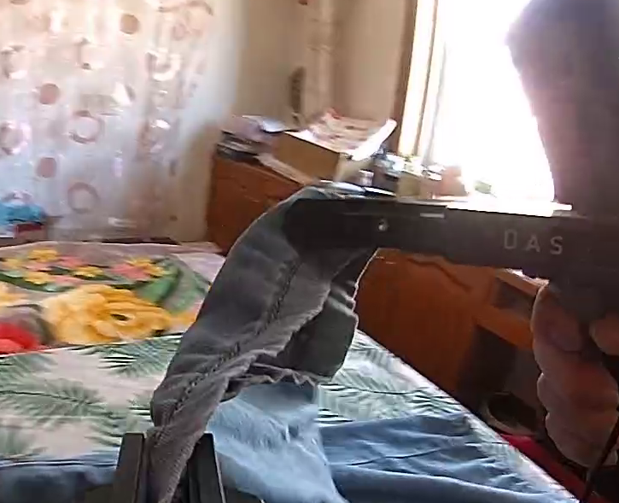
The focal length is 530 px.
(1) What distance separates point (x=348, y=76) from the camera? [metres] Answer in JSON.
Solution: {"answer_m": 2.30}
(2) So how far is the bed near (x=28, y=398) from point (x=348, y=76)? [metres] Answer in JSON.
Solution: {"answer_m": 2.15}
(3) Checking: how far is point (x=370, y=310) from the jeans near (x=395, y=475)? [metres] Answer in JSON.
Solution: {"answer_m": 1.38}
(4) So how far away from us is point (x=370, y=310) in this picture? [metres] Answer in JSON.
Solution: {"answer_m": 1.80}
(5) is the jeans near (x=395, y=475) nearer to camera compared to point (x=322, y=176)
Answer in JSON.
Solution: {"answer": true}
